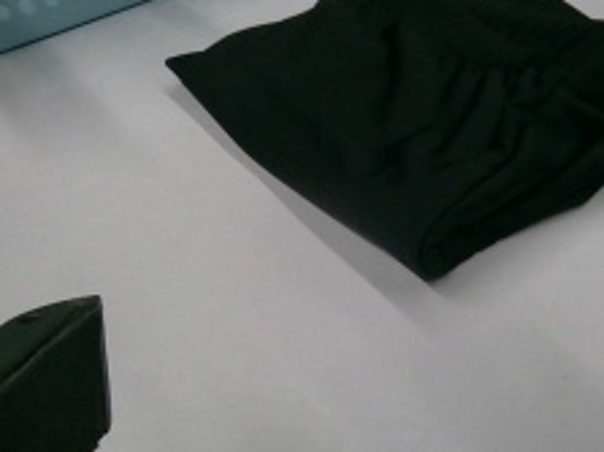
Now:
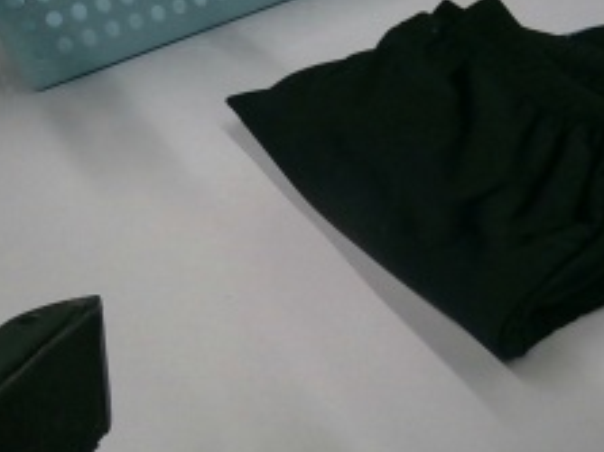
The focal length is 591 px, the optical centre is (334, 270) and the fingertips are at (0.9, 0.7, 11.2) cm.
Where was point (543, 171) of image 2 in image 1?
[463, 111]
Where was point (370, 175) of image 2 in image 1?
[303, 122]
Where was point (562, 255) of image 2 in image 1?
[475, 177]
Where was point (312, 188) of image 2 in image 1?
[249, 139]
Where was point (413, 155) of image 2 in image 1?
[344, 104]
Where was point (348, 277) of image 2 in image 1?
[281, 215]
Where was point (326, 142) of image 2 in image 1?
[261, 95]
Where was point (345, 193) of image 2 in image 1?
[278, 140]
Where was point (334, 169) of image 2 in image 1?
[268, 119]
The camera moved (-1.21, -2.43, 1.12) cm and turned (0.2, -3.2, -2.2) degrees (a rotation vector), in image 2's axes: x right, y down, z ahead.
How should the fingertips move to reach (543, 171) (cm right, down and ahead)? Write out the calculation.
Same point in image 1: (463, 111)
Lens distortion: small
Corrected for the turn = (463, 111) rotated by (-0.2, 3.2, 2.2) degrees = (504, 117)
Shift in y = 117 - 171 = -54 px
Pixels from centre = 117 - 270 = -153 px
Depth = (focal length * move down - pixels from centre * move ahead) / shift = (591 * (-2.43) - (-153) * 1.12) / (-54) = (-1436.13 - (-171.36)) / (-54) = -1264.77 / (-54) = 23.4 cm
Right of the camera = (x - centre x) * depth / focal length = (543 - 334) * 23.4 / 591 = 8.3 cm
Down from the camera = (y - centre y) * depth / focal length = (171 - 270) * 23.4 / 591 = -3.9 cm
From the fingertips = (right, down, depth) - fingertips = (8.3, -3.9, 23.4) - (0.9, 0.7, 11.2) = (7.4, -4.6, 12.2) cm
Between the fingers? no
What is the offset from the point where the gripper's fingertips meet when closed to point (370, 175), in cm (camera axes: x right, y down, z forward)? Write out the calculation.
Same point in image 1: (303, 122)
Lens distortion: small
Corrected for the turn = (303, 122) rotated by (-0.2, 3.2, 2.2) degrees = (342, 124)
Shift in y = 124 - 175 = -51 px
Pixels from centre = 124 - 270 = -146 px
Depth = (focal length * move down - pixels from centre * move ahead) / shift = (591 * (-2.43) - (-146) * 1.12) / (-51) = (-1436.13 - (-163.52)) / (-51) = -1272.61 / (-51) = 25.0 cm
Right of the camera = (x - centre x) * depth / focal length = (370 - 334) * 25.0 / 591 = 1.5 cm
Down from the camera = (y - centre y) * depth / focal length = (175 - 270) * 25.0 / 591 = -4.0 cm
From the fingertips = (right, down, depth) - fingertips = (1.5, -4.0, 25.0) - (0.9, 0.7, 11.2) = (0.6, -4.7, 13.8) cm
Between the fingers? no
